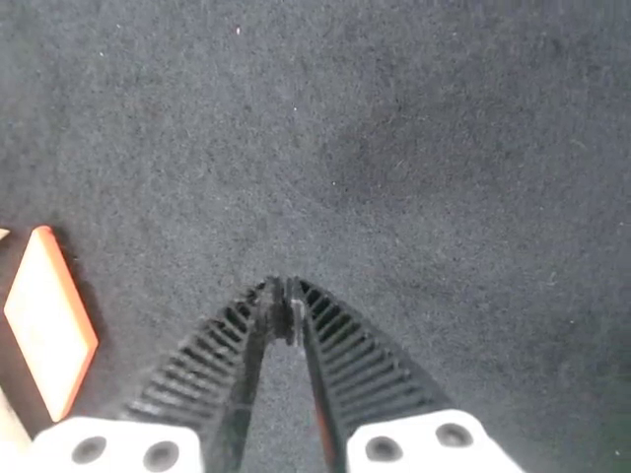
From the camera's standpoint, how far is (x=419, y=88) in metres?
0.15

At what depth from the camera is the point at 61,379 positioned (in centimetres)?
16.9

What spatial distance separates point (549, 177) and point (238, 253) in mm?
111

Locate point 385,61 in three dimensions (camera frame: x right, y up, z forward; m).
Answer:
(0.025, 0.056, 0.149)

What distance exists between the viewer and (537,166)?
0.15 meters

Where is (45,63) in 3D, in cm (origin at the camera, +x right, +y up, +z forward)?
(-9.3, 5.9, 15.8)

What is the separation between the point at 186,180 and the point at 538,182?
0.400 ft

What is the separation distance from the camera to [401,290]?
0.16m

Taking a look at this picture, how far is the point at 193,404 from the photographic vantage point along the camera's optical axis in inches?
3.29

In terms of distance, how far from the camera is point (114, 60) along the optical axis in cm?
15.6

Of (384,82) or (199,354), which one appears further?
(384,82)

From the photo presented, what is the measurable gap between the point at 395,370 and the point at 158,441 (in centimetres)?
4.7

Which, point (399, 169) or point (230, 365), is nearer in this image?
point (230, 365)

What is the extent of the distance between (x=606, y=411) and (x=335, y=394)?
0.13 m

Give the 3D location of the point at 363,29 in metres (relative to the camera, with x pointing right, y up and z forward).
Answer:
(0.018, 0.066, 0.148)

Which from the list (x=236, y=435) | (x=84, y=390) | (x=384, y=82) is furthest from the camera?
(x=84, y=390)

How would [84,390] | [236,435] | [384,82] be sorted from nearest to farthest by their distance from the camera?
1. [236,435]
2. [384,82]
3. [84,390]

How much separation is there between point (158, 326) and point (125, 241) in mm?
35

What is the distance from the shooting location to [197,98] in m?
0.16

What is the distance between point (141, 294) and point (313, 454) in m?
0.09

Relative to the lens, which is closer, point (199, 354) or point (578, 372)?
point (199, 354)

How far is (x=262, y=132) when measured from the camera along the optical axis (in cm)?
15.6

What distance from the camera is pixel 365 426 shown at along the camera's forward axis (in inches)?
3.04
